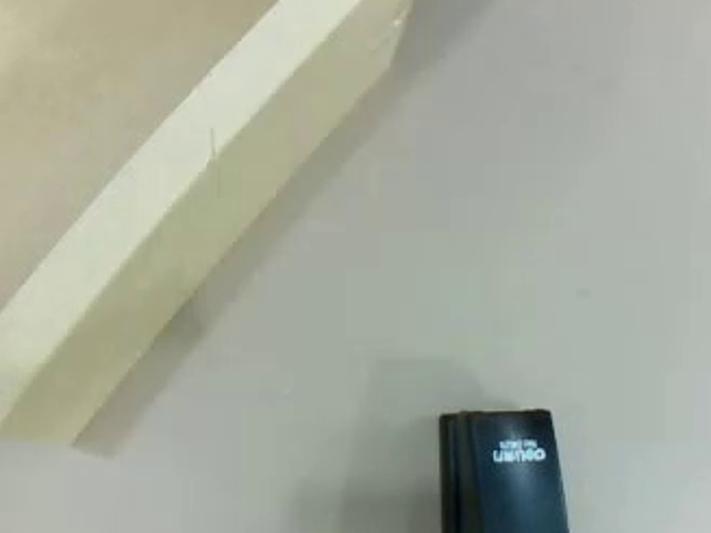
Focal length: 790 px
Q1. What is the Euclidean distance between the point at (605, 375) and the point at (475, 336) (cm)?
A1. 5.3 centimetres

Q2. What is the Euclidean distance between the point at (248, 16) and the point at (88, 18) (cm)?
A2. 6.3 centimetres

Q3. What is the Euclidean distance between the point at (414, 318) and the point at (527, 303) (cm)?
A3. 4.3 centimetres

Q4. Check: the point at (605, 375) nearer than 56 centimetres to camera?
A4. yes

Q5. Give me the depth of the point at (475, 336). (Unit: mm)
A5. 277 millimetres

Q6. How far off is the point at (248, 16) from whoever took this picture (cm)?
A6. 29.8 centimetres

